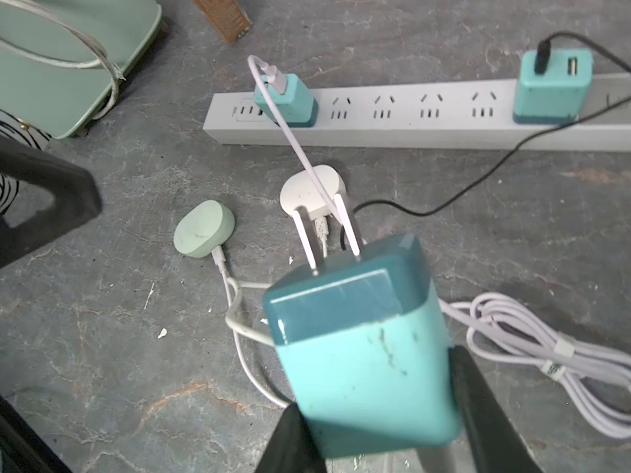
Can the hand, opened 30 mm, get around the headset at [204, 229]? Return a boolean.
False
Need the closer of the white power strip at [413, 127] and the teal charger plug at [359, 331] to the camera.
teal charger plug
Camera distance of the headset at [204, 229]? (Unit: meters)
0.334
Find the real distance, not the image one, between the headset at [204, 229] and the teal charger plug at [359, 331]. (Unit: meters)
0.295
